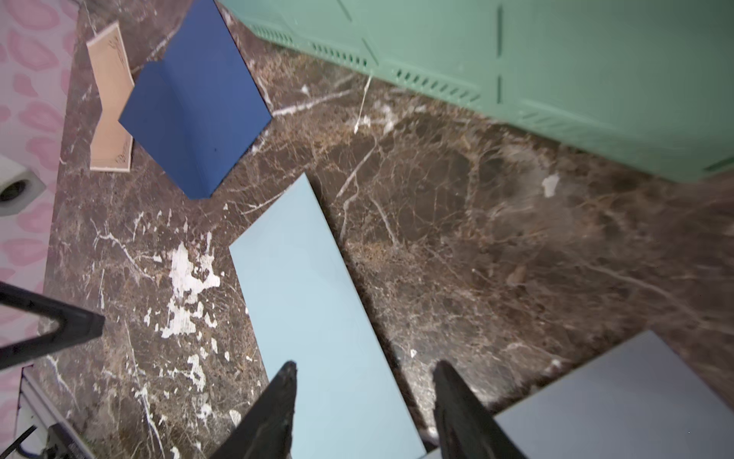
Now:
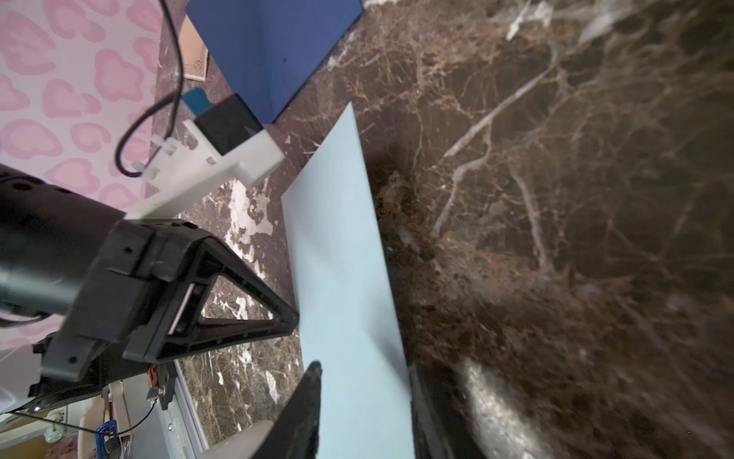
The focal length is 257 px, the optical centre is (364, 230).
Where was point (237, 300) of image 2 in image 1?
[189, 359]
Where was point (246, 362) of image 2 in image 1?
[205, 415]
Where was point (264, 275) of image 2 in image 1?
[216, 323]
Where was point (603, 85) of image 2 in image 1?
[396, 152]
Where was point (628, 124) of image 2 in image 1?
[409, 168]
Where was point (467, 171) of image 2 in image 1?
[350, 203]
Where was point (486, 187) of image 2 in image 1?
[360, 209]
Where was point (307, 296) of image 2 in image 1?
[260, 319]
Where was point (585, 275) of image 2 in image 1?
[411, 241]
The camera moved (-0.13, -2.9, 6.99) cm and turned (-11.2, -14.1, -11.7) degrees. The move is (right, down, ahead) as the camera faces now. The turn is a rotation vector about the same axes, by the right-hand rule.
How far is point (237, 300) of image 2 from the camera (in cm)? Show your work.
Match in image 1: (189, 359)
Lens distortion: small, but non-square pixels can throw off triangulation
Depth ≈ 25.7 cm
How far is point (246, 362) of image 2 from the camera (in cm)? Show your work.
Match in image 1: (205, 415)
Lens distortion: small, but non-square pixels can throw off triangulation
Depth ≈ 24.3 cm
